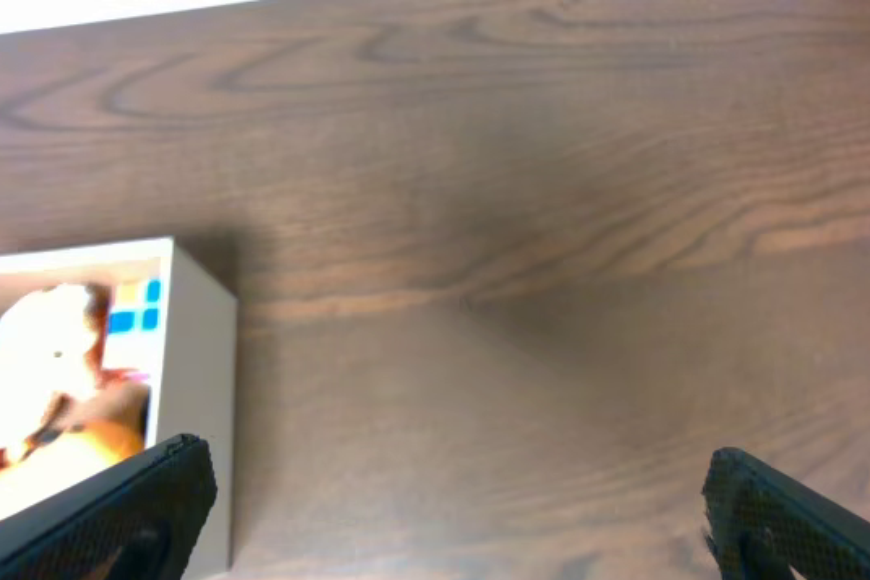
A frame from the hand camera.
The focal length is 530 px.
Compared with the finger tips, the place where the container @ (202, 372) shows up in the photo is higher.
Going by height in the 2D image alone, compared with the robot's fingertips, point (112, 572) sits lower.
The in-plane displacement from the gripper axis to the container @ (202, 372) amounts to 157 mm to the left and 109 mm down.
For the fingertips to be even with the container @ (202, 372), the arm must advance 200 mm.
